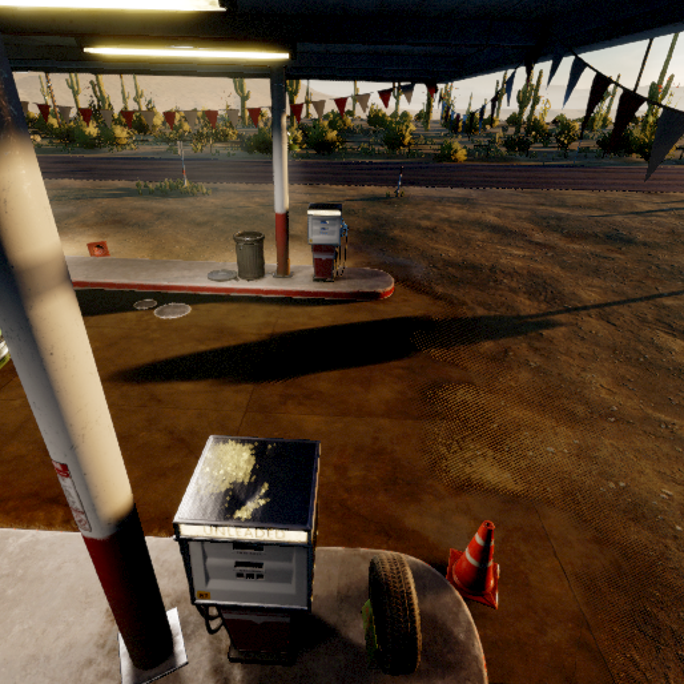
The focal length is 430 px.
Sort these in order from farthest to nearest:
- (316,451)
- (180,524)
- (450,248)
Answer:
1. (450,248)
2. (316,451)
3. (180,524)

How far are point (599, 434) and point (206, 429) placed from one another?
495cm

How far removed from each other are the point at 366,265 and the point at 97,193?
1218cm

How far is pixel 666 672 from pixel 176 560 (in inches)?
151

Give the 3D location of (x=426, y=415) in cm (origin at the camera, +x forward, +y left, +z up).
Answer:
(572, -112, -99)

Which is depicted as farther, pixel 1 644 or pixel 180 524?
pixel 1 644

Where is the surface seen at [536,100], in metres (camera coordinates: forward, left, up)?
(42.80, -19.27, 23.94)

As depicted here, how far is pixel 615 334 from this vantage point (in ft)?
25.6

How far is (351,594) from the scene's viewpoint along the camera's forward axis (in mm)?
3341

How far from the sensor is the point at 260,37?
4.25 m

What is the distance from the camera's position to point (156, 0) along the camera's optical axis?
2753mm

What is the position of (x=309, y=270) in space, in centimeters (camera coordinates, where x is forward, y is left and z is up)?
(972, 76, 163)

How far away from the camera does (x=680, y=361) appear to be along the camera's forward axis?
7.06 m

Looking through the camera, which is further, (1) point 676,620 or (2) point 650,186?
(2) point 650,186

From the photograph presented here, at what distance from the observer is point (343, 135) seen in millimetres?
41774

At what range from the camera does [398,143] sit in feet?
95.8

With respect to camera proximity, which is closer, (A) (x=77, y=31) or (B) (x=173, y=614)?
(B) (x=173, y=614)

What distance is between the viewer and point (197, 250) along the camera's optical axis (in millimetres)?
11174

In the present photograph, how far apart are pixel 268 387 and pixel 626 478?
4475 millimetres

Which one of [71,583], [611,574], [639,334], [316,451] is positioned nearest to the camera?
[316,451]

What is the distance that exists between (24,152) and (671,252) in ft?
47.8

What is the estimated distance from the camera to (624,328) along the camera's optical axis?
8.06 m

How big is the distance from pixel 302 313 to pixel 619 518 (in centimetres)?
572
